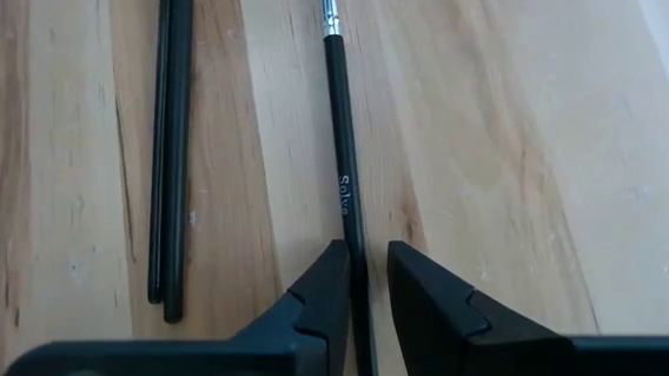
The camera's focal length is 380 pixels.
Operator: I'd like the distance from the camera to the thin dark-handled brush at x=345, y=202.
Options: 4 centimetres | 10 centimetres | 6 centimetres
Robot: 10 centimetres
Operator: What is the distance between the camera and the point at x=40, y=222?
Options: 19 centimetres | 33 centimetres | 10 centimetres | 6 centimetres
Robot: 10 centimetres
Operator: what is distance of the point at x=300, y=130 to the camera
Options: 3 centimetres | 6 centimetres | 2 centimetres | 11 centimetres
Robot: 11 centimetres
Operator: how far away is the point at x=582, y=94 from the camera in this shot
Options: 12 centimetres | 20 centimetres
Robot: 12 centimetres
